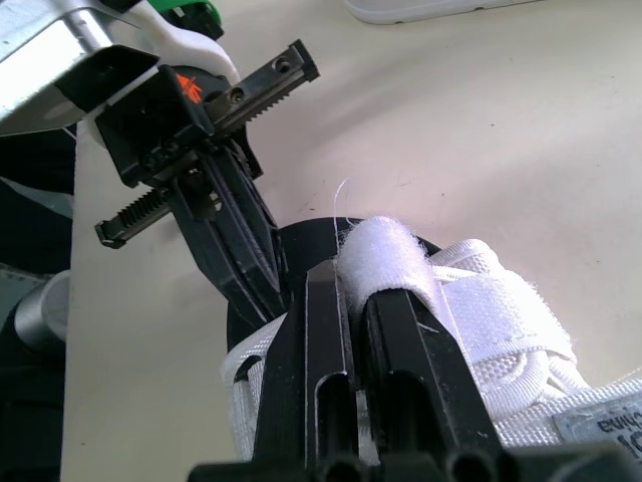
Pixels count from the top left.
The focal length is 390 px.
Q1. Give the depth of the white strap at column 386, row 250 relative to the camera. (in cm)
A1. 8.5

Q2. Which one is more in the foreground, pixel column 617, row 233 or pixel column 516, row 154?
A2. pixel column 617, row 233

Q3. How far is pixel column 627, row 246 from where the picture was taken, in cm?
A3. 15.3

Q4. Which is nearer to us in this shot, pixel column 331, row 363 or pixel column 611, row 423?
A4. pixel column 331, row 363

Q5. Along the viewing direction, how far away is pixel column 442, row 118, in cm?
A5. 20.4

